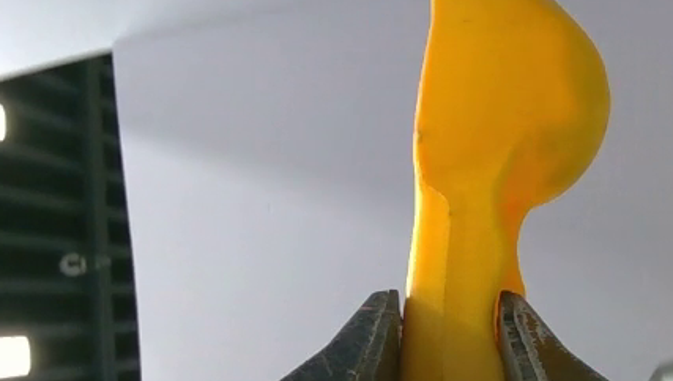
Query: Any idea how far point [95, 369] is from point [670, 36] in millimetres? Leave out the unit.
Result: 2247
Query: Not the pixel distance, the real one: how far is point [223, 318] from point [472, 342] in millimetres? Leave out the unit.
Result: 880
Query: I'd like the distance from the camera to point [141, 0]. Measure in millimetres. Leave out the unit.
Result: 959
